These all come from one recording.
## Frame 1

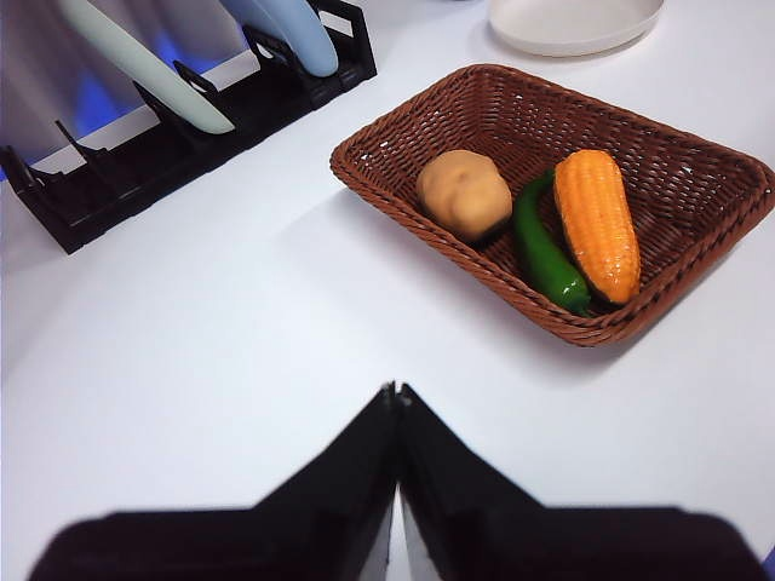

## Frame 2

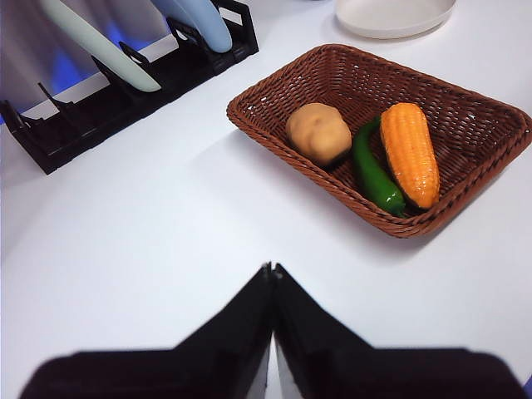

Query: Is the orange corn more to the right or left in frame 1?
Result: right
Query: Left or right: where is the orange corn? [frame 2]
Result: right
